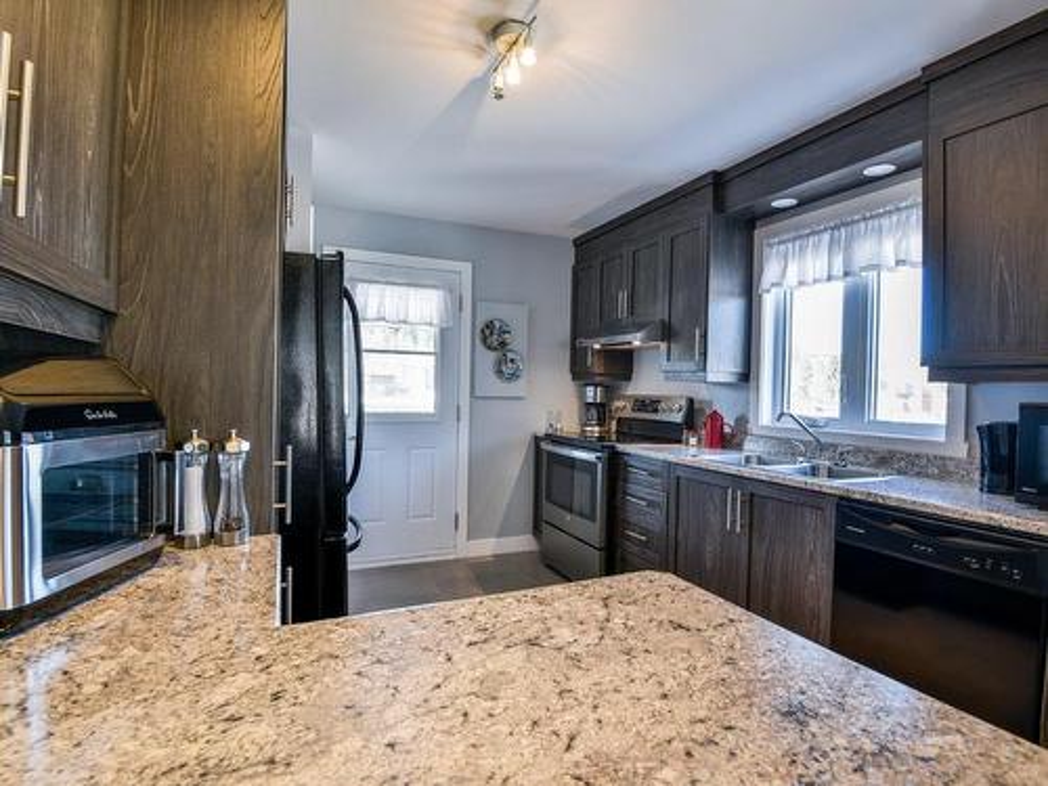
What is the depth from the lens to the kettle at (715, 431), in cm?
334.4
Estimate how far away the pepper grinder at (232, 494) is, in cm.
127.2
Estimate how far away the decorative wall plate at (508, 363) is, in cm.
428.5
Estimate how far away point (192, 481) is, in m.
1.23
